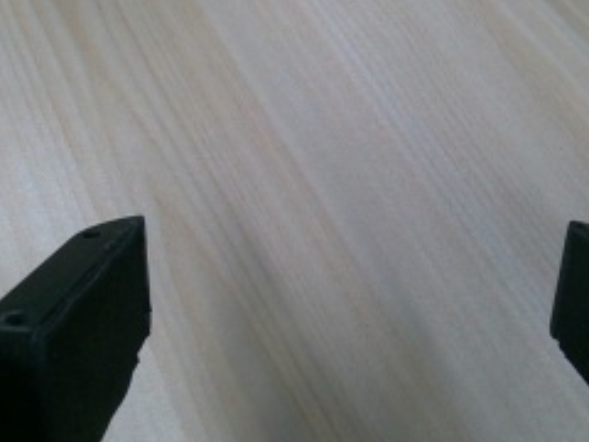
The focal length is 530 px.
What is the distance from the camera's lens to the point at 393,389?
0.137 meters

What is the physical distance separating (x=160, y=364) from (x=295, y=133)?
0.074 metres

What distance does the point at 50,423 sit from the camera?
0.216 feet

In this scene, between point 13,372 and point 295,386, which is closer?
point 13,372

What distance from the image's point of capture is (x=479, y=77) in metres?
0.161

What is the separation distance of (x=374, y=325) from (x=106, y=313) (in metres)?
0.079

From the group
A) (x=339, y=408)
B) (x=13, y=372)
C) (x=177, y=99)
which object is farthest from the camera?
(x=177, y=99)

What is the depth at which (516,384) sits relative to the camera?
0.137 meters

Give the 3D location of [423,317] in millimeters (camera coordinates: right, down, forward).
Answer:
(34, 26, 142)

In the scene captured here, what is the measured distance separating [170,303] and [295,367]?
0.122ft

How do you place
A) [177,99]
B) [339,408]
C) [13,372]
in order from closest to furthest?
[13,372]
[339,408]
[177,99]

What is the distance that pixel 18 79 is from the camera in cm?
16.2

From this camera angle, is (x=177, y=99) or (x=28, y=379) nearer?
(x=28, y=379)

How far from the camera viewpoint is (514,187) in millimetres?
151

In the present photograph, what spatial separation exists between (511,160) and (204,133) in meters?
0.090

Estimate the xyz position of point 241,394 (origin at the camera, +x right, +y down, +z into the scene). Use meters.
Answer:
(-0.013, 0.044, 0.137)

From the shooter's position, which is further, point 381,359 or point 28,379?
point 381,359

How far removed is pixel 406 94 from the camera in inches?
6.28

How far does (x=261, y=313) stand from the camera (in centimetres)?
14.2

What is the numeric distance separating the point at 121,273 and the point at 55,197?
78 millimetres

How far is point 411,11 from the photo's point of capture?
6.60 inches

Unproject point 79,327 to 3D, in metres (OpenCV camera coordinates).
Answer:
(-0.029, 0.014, 0.072)

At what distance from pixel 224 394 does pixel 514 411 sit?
7.4 cm
